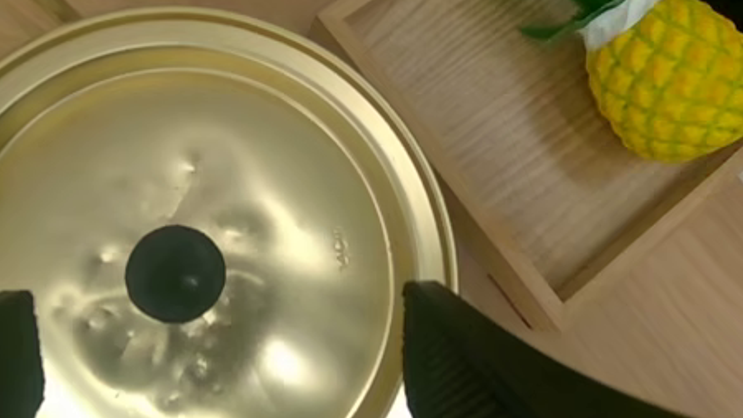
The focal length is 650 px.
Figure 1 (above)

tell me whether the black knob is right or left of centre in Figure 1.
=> left
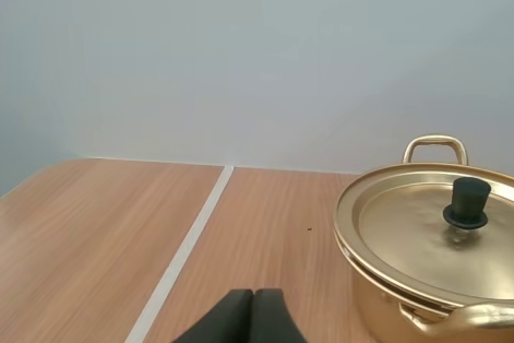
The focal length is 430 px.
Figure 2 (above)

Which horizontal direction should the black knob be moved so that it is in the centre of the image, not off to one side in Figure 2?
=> left
